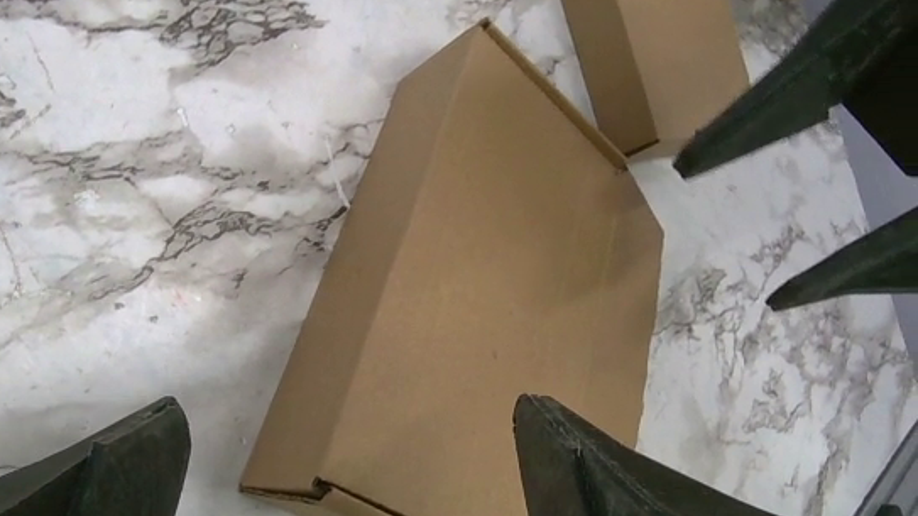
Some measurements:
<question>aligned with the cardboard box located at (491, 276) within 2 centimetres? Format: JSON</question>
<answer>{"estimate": false}</answer>
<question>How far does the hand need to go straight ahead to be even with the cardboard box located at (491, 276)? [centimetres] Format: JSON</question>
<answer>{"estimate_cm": 7.3}</answer>
